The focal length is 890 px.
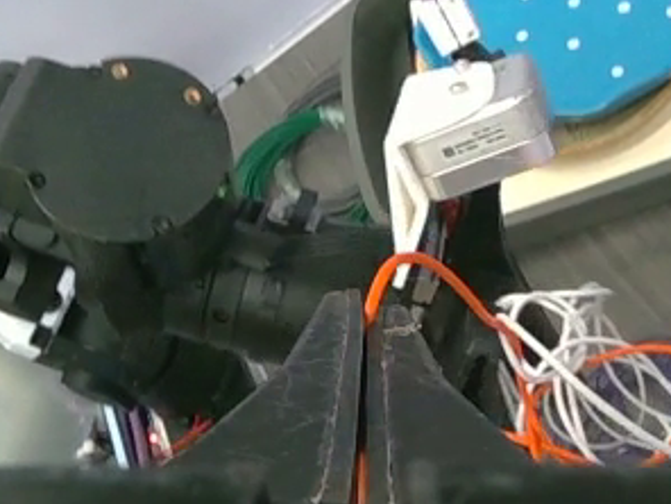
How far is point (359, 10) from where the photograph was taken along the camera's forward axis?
627 millimetres

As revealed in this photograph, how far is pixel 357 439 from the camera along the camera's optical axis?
0.290ft

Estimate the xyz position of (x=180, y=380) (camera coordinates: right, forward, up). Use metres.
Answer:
(-0.096, 0.562, -0.079)

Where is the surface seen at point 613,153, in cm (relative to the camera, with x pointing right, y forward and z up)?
(16.1, 50.3, 5.7)

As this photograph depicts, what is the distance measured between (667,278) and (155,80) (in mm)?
347

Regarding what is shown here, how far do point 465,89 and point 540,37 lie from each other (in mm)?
299

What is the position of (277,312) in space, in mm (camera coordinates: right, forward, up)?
(-19, 300, -20)

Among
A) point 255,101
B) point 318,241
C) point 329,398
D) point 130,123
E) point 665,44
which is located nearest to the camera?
point 329,398

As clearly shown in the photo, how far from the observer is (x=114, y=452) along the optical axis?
648 millimetres

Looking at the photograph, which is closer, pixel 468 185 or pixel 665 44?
pixel 468 185

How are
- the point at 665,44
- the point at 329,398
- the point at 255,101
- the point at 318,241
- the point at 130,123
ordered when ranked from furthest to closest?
the point at 255,101 > the point at 665,44 > the point at 318,241 > the point at 130,123 > the point at 329,398

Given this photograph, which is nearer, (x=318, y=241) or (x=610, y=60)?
(x=318, y=241)

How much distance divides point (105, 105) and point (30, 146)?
0.02 m

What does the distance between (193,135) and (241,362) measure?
0.36 metres

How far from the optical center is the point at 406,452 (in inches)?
3.24

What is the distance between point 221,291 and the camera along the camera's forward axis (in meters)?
0.30

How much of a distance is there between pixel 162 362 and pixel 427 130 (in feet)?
1.07

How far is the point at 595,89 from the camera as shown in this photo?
19.58 inches

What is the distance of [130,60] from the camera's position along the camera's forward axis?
0.26m

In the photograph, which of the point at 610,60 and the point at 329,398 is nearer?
the point at 329,398

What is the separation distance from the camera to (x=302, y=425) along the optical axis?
90 millimetres

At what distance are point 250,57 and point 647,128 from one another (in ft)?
1.40

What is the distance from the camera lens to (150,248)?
0.24 m
